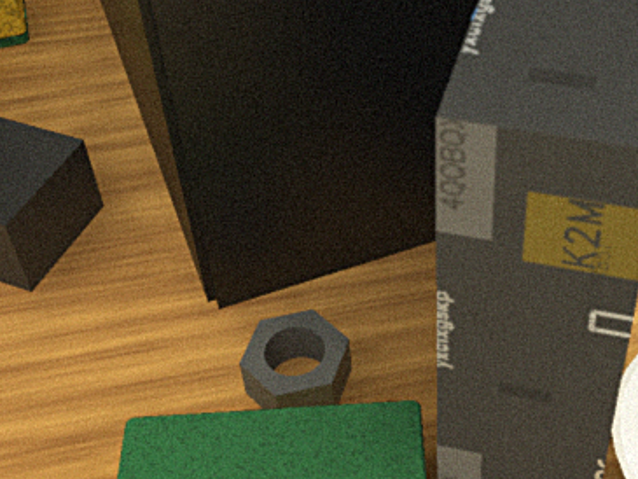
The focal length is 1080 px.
* **camera range gap the spot at pixel column 441, row 367 over the box at pixel column 556, row 177 (meters):** 0.07
* **camera-to-nut at pixel column 289, row 345 distance (meters):** 0.45
* **sensor-to-spot at pixel column 173, row 109 distance (meters):** 0.40
* **camera-nearest of the spot at pixel column 596, row 49 and the spot at pixel column 133, row 439:** spot at pixel column 596, row 49
